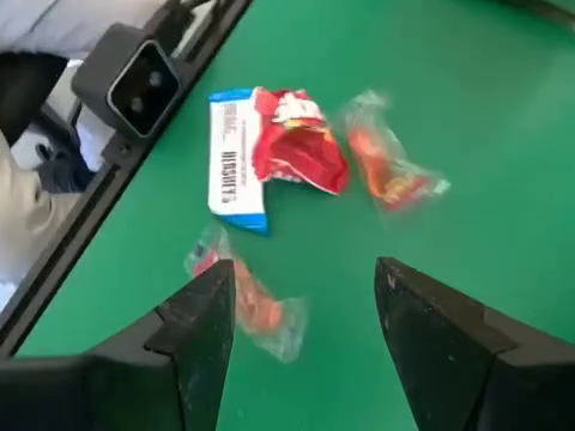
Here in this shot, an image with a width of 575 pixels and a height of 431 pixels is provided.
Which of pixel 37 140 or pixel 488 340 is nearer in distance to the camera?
pixel 488 340

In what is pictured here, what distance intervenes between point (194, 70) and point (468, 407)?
237 millimetres

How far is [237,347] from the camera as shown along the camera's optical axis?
0.653 feet

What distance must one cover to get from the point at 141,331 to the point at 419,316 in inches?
2.12

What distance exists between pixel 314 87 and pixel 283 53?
3.3 cm

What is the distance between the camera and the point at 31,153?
38.77 inches

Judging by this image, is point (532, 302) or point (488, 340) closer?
point (488, 340)

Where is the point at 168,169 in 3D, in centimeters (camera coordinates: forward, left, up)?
(23.1, 7.2, 2.8)

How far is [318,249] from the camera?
210mm

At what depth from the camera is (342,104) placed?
23.3 centimetres

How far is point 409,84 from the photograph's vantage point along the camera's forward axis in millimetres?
233

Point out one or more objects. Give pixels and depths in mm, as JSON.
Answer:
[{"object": "red packet", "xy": [298, 157], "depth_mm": 200}]

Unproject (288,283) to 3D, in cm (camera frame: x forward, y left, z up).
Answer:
(20.6, 0.0, -3.6)

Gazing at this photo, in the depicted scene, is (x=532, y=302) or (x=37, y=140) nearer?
(x=532, y=302)

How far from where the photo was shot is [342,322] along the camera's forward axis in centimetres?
19.8

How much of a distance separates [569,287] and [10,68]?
2.462ft

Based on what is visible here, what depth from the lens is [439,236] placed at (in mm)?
206

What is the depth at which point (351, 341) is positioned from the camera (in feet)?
0.641
